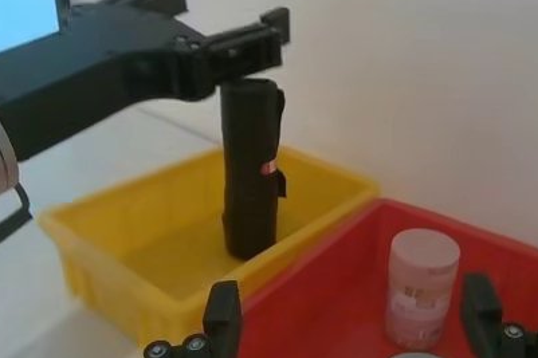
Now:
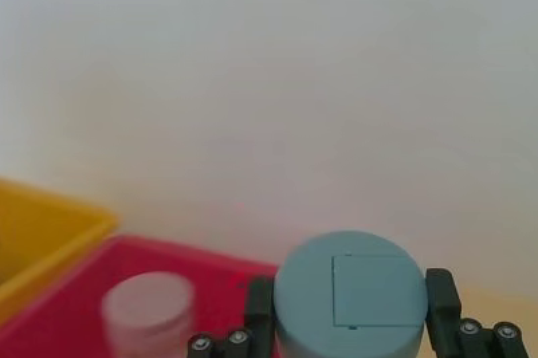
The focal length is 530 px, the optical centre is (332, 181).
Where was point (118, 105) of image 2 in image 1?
[379, 92]
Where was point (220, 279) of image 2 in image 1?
[470, 245]
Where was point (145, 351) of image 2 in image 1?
[422, 289]
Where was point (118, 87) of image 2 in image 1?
[382, 77]
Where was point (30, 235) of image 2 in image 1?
[297, 192]
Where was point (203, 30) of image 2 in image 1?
[472, 33]
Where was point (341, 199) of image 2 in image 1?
out of view
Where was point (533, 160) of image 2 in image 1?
out of view
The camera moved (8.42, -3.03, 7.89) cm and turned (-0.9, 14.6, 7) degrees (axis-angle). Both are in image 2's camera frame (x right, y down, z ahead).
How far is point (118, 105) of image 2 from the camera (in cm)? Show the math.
Same point in image 1: (379, 92)
Lens distortion: small
Corrected for the turn = (379, 92) rotated by (0.9, -14.6, -7) degrees = (231, 85)
Shift in x = 231 − 118 = 113 px
Pixels from centre = 231 − 332 = -101 px
Depth = (focal length × move right − pixels from centre × move ahead) / shift = (530 × 8.42 − (-101) × 7.89) / 113 = (4462.6 − (-796.89)) / 113 = 5259.49 / 113 = 46.5 cm
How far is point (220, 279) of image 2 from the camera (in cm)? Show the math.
Same point in image 1: (470, 245)
Lens distortion: small
Corrected for the turn = (470, 245) rotated by (0.9, -14.6, -7) degrees = (338, 226)
Shift in x = 338 − 220 = 118 px
Pixels from centre = 338 − 332 = 6 px
Depth = (focal length × move right − pixels from centre × move ahead) / shift = (530 × 8.42 − 6 × 7.89) / 118 = (4462.6 − 47.34) / 118 = 4415.26 / 118 = 37.4 cm
